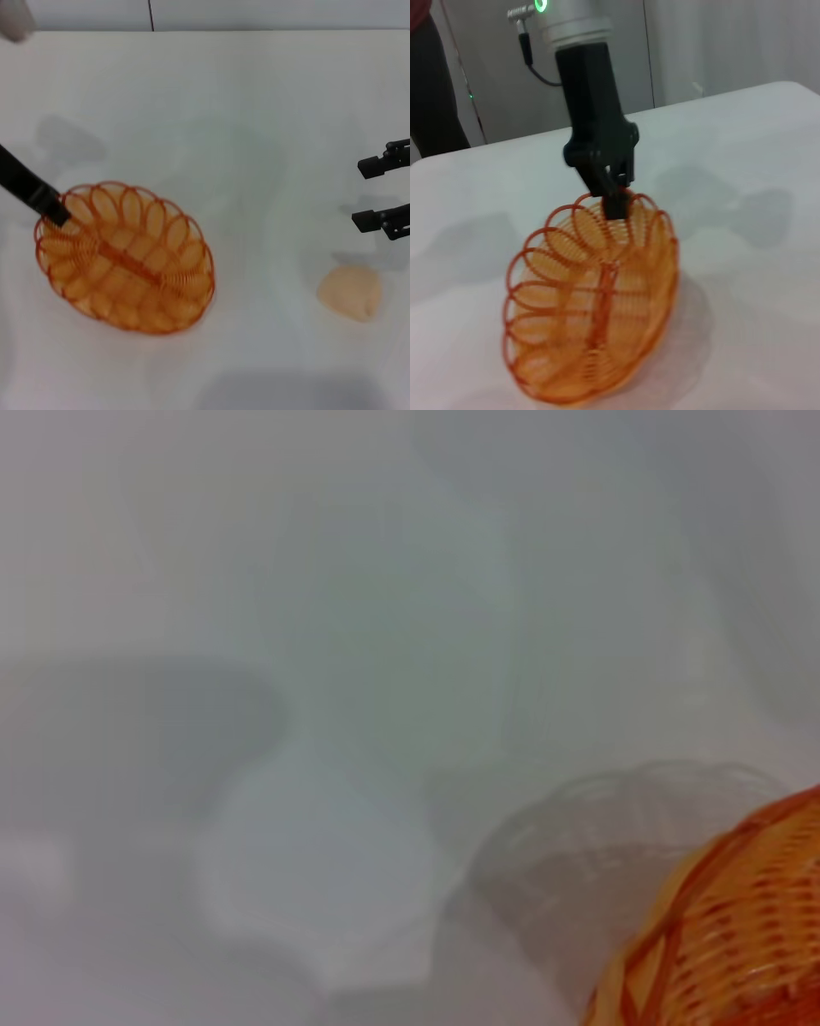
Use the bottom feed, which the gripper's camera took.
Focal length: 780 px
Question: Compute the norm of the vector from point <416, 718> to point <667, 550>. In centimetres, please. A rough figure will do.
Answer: ~12 centimetres

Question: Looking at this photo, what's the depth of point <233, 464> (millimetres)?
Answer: ~253 millimetres

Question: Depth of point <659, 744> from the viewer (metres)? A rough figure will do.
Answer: ~0.27 metres

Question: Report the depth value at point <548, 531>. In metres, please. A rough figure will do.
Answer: ~0.28 metres

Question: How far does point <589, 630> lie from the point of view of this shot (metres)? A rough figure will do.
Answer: ~0.27 metres

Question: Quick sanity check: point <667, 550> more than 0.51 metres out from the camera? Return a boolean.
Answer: false

